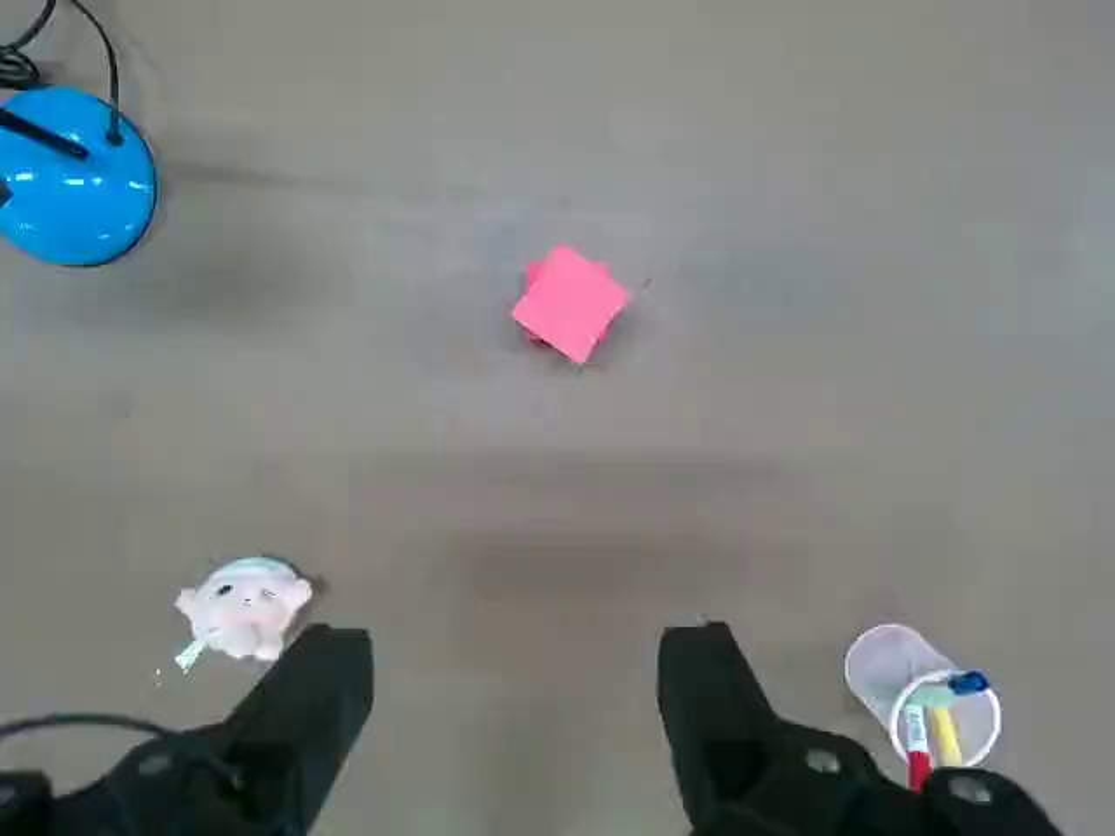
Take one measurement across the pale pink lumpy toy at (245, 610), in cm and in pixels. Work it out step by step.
Real size ~ 9.9 cm
Endpoints: (185, 618), (306, 603)
Size in the image = sqrt((306 - 185)**2 + (618 - 603)**2) = 122 px
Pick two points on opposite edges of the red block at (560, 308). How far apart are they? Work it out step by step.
Real size ~ 6.6 cm
Endpoints: (537, 341), (595, 262)
Size in the image = sqrt((595 - 537)**2 + (341 - 262)**2) = 98 px
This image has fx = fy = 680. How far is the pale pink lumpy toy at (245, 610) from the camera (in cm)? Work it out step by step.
Distance from the camera = focal length * real size / size in the image = 680 * 9.9 / 122 = 55.2 cm
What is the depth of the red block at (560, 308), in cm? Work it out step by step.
Distance from the camera = focal length * real size / size in the image = 680 * 6.6 / 98 = 45.8 cm
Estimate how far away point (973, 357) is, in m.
0.59
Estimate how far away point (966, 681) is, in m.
0.53
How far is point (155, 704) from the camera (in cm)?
61.8
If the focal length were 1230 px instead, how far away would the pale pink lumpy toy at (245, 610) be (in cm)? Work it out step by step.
Distance from the camera = focal length * real size / size in the image = 1230 * 9.9 / 122 = 99.8 cm
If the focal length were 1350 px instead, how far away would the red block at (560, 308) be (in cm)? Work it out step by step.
Distance from the camera = focal length * real size / size in the image = 1350 * 6.6 / 98 = 90.9 cm
